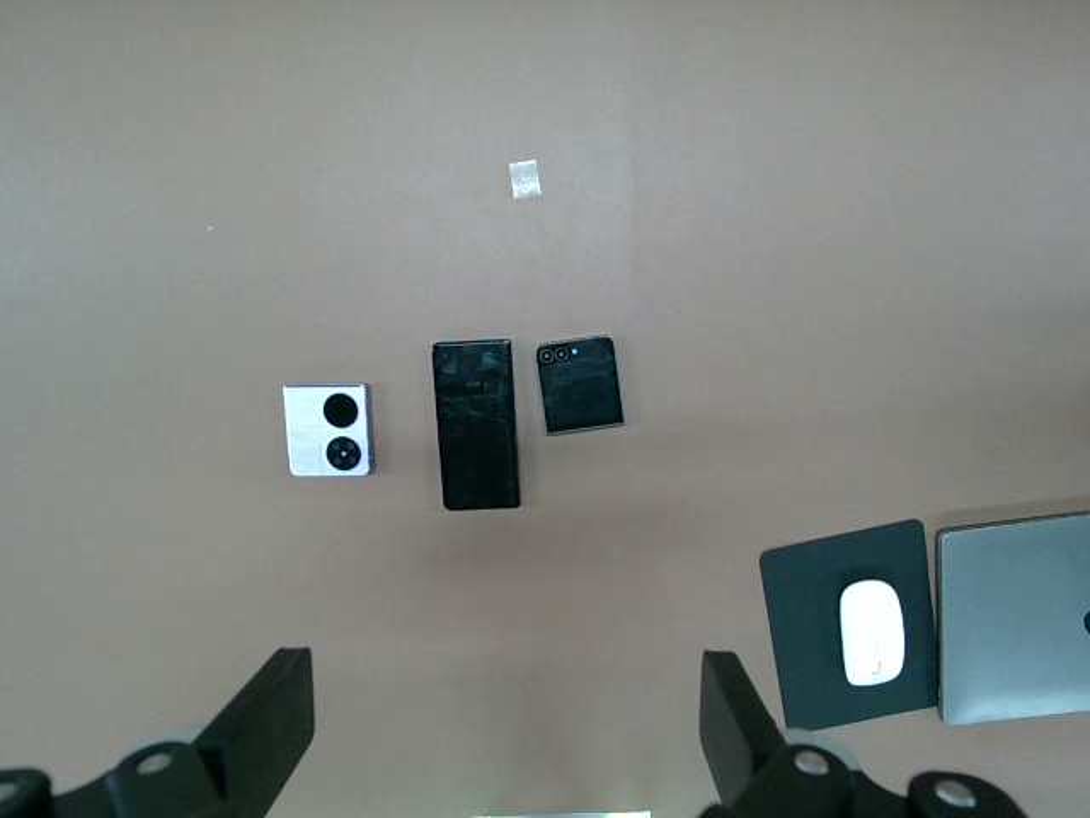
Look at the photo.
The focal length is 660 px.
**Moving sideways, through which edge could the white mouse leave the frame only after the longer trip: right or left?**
left

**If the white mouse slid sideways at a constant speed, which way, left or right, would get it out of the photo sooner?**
right

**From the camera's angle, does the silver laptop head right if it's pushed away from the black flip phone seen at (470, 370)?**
yes

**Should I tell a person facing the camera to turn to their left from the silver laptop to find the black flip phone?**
no

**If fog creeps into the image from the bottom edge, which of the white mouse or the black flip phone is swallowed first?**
the white mouse

